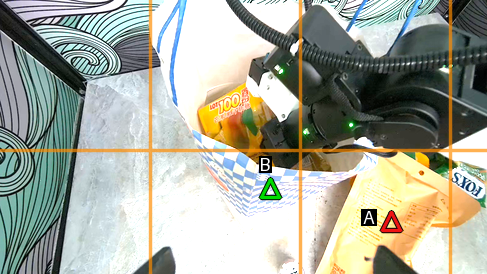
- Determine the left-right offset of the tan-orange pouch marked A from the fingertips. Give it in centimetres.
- Right: 19.6 cm.
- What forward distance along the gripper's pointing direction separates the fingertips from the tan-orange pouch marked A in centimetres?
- ~18.0 cm.
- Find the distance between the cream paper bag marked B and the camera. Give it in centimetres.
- ~23.6 cm.
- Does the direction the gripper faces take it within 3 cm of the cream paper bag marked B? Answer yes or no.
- No.
